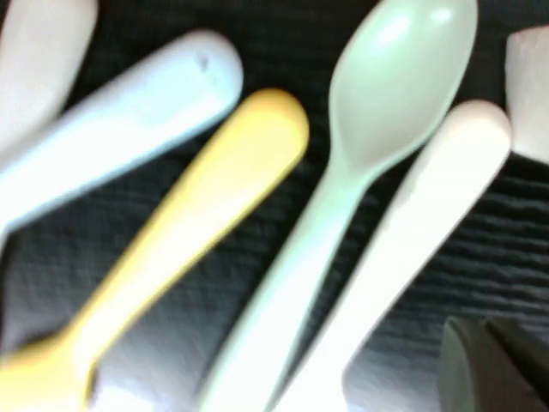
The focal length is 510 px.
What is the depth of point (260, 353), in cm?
18.6
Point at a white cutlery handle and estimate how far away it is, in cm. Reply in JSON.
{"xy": [249, 369], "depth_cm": 18.8}
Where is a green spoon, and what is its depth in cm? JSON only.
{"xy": [401, 66], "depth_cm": 16.5}
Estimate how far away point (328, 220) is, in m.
0.174
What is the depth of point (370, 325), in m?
0.186
